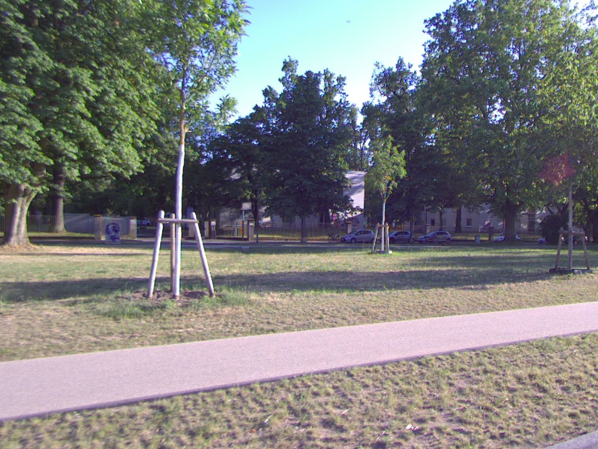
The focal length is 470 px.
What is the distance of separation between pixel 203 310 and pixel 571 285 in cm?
812

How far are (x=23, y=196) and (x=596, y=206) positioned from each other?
41887 millimetres

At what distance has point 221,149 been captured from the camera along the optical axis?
55.7 m

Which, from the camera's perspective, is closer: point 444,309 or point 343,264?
point 444,309

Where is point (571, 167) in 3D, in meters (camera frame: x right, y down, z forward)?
(7.33, -1.48, 11.83)

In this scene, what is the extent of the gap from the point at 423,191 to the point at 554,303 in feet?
87.4

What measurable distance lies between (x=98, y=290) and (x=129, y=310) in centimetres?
224

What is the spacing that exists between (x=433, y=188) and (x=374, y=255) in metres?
18.1

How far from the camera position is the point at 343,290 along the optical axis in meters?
8.82

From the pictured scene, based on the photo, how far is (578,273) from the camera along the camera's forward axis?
37.2 ft

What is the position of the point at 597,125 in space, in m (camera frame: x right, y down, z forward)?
(7.73, -2.48, 11.31)

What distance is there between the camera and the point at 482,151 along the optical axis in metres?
32.8

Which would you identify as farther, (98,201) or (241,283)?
(98,201)

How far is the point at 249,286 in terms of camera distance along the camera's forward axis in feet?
30.8

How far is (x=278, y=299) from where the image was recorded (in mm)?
7706

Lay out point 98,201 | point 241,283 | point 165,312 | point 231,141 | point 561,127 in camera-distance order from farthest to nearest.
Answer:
point 98,201
point 231,141
point 561,127
point 241,283
point 165,312

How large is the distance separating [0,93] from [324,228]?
140ft

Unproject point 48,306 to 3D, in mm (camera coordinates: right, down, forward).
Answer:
(-3404, 1086, 6889)

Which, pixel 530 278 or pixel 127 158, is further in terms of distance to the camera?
pixel 127 158

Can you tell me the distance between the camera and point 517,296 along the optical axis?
873cm

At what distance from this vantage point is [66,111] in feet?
61.1

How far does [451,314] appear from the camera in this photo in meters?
6.95

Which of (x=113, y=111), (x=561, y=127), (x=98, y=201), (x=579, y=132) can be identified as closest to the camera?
(x=561, y=127)
